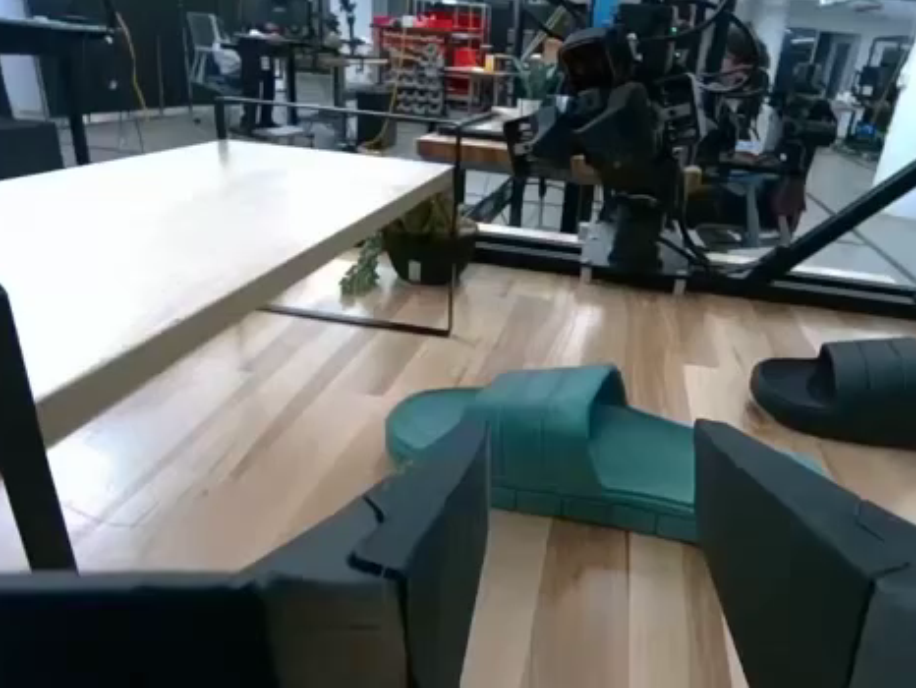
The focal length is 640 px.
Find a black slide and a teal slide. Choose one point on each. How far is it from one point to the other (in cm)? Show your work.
Black slide: at (867, 394), depth: about 45.8 cm
Teal slide: at (592, 460), depth: about 35.1 cm
Difference across the image: about 20.9 cm
Depth difference = 45.8 - 35.1 = 10.7 cm
Total distance = sqrt(difference across the image^2 + depth difference^2) = sqrt(20.9^2 + 10.7^2) = 23.5 cm
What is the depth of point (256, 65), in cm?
477.6
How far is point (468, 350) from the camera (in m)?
0.551
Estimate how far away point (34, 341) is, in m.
0.184
